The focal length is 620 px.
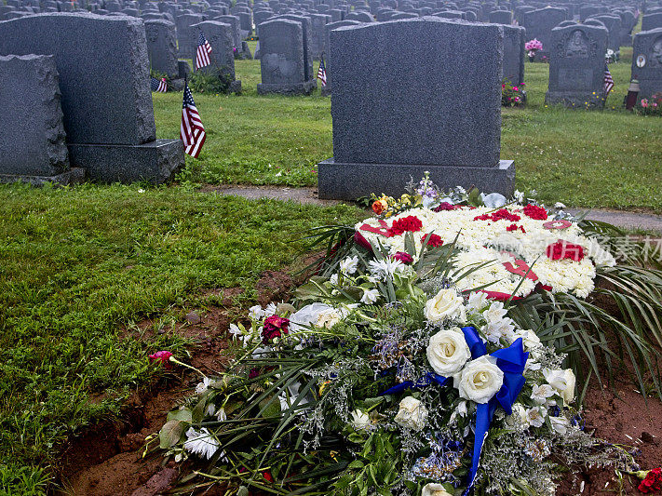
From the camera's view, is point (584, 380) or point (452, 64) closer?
point (584, 380)

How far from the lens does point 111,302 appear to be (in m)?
3.29

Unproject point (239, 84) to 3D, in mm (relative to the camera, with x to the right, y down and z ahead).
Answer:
(-2014, -3617, 13761)

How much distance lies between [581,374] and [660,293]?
0.74 meters

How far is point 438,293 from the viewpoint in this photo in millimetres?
2143

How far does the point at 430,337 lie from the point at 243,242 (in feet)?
8.18

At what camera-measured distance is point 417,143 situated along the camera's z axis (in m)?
5.33

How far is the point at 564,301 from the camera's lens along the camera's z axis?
2.68m

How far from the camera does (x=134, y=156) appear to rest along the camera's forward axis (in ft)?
19.6

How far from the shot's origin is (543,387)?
1.99 m

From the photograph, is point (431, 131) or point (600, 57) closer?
point (431, 131)

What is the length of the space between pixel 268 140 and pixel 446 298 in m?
6.60

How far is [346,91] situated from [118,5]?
74.0ft

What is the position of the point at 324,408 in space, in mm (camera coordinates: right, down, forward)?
(-21, 521, 2029)

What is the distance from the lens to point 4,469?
82.5 inches

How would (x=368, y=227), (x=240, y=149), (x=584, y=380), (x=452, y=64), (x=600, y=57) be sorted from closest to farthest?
(x=584, y=380) < (x=368, y=227) < (x=452, y=64) < (x=240, y=149) < (x=600, y=57)

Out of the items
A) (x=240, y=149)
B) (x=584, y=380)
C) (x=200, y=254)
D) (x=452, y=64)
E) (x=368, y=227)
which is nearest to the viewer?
(x=584, y=380)

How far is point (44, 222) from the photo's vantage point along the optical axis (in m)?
4.44

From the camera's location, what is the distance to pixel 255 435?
2.16 m

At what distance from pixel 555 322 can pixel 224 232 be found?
8.42 feet

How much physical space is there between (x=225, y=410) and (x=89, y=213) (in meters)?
2.95

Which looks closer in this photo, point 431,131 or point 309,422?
point 309,422

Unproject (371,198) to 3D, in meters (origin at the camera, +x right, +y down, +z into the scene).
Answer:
(0.36, -0.44, 5.59)
